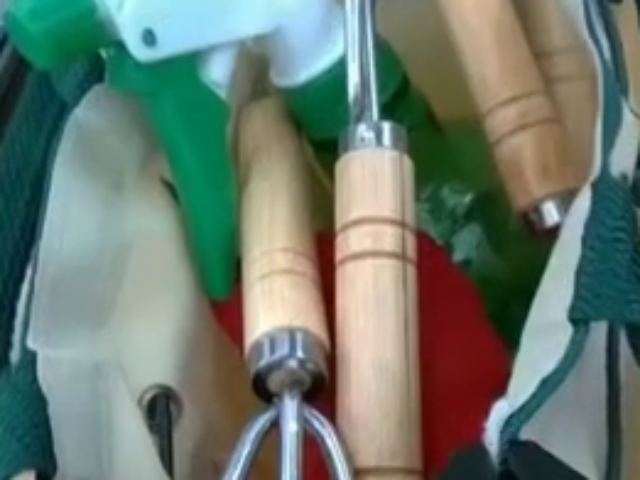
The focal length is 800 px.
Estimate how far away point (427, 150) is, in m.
0.178
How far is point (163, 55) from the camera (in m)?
0.157
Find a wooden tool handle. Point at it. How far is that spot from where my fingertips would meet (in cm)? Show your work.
Where the fingertips would meet: pixel (487, 470), depth ≈ 11.0 cm
Wooden tool handle: pixel (376, 236), depth ≈ 14.7 cm
Ahead = object depth - fingertip depth = 14.7 - 11.0 = 3.7 cm
Right of the fingertips ≈ -1.7 cm
Down from the fingertips ≈ -3.7 cm
Straight-line distance = √(ahead² + right² + down²) = √(3.7² + (-1.7)² + (-3.7)²) = 5.5 cm
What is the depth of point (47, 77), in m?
0.158
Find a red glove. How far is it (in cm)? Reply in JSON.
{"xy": [464, 358], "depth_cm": 15.2}
